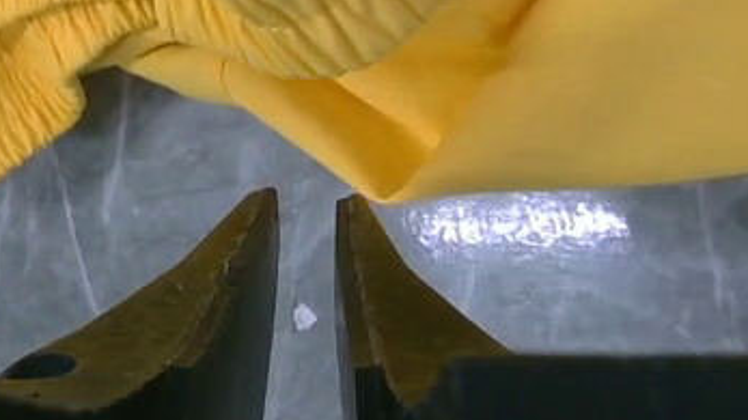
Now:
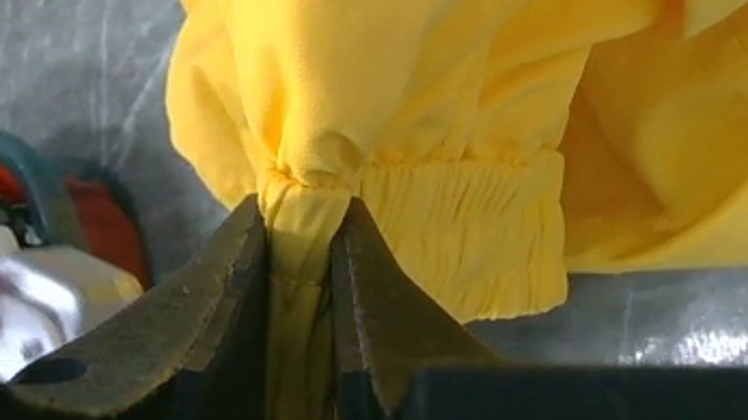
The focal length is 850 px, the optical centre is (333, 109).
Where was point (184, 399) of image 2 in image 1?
on the gripper
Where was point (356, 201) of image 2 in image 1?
moved
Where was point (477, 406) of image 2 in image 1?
on the gripper
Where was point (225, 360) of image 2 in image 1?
on the gripper
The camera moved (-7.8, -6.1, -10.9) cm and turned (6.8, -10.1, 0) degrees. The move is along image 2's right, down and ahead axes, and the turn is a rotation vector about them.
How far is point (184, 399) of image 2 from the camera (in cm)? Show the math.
Same point in image 1: it moves with the camera, so can't triangulate
Depth ≈ 6.7 cm
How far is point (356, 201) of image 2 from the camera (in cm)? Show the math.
Same point in image 1: it moved, so can't triangulate
Depth ≈ 13.5 cm
